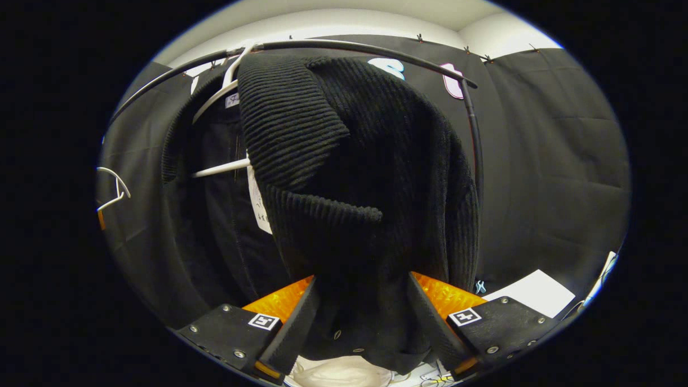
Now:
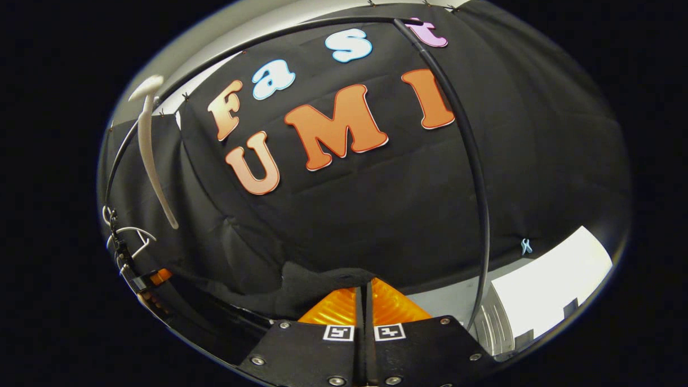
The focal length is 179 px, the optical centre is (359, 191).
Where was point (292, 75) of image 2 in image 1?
hidden
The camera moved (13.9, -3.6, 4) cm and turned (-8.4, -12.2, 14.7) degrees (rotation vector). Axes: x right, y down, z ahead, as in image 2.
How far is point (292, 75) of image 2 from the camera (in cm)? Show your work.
Match in image 1: hidden, so can't triangulate
Estimated depth ≈ 65.4 cm
